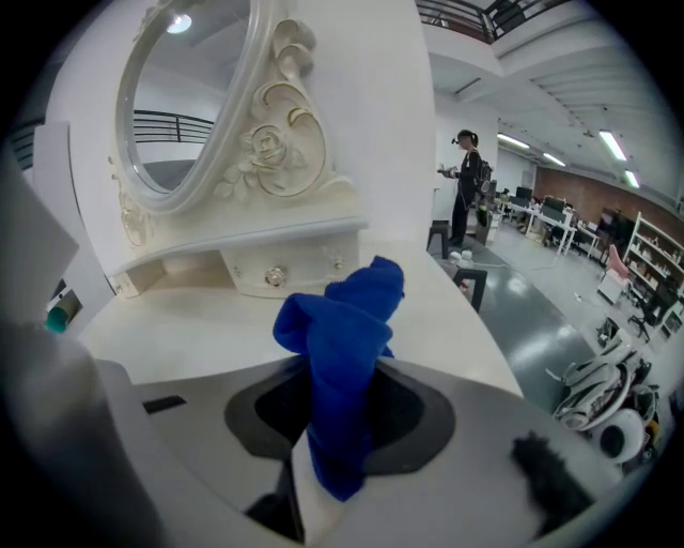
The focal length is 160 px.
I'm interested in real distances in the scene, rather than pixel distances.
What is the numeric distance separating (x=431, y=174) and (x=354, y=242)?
0.730 feet

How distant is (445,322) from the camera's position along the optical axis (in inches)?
5.53

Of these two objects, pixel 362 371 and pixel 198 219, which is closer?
pixel 362 371

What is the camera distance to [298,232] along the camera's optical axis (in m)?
0.131

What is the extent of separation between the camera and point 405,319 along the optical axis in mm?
151

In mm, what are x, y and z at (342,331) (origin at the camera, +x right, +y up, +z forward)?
(-1, -28, 79)

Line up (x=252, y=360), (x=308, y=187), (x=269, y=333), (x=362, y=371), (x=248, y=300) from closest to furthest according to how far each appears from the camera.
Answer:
(x=362, y=371), (x=252, y=360), (x=269, y=333), (x=248, y=300), (x=308, y=187)

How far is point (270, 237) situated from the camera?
0.431 ft

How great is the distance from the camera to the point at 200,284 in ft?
0.816

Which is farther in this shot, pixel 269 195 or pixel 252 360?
pixel 269 195

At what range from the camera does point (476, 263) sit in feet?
5.405

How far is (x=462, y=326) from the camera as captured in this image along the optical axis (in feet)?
0.435

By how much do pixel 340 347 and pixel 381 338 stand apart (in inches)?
0.86

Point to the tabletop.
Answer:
(193,322)

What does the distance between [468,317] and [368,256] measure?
172 millimetres

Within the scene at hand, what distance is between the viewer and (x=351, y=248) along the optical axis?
0.528 feet

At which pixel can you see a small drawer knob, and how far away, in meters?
[276,277], 0.155 meters

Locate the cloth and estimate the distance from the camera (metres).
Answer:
(342, 322), 0.082 metres

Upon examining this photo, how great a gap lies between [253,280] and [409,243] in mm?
275

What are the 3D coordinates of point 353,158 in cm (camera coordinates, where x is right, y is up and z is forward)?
(1.4, 19.1, 22.8)
